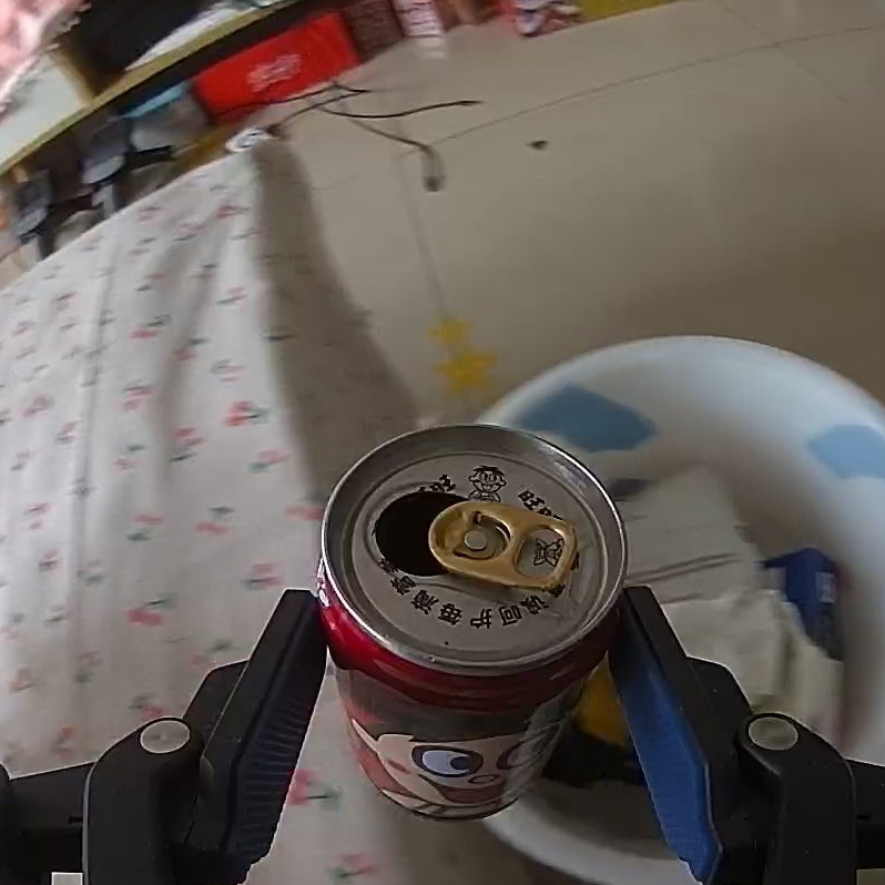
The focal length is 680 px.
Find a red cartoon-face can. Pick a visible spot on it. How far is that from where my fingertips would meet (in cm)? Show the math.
Where the fingertips would meet: pixel (474, 619), depth ≈ 12.9 cm
Red cartoon-face can: pixel (474, 549), depth ≈ 9.9 cm
Forward = object depth − fingertip depth = 9.9 − 12.9 = -3.0 cm
Right of the fingertips ≈ 0.0 cm
Down from the fingertips ≈ -1.9 cm
Distance = √(forward² + right² + down²) = √((-3.0)² + 0.0² + (-1.9)²) = 3.6 cm
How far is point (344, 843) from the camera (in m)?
0.17
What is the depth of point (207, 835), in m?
0.06
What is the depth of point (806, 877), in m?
0.05
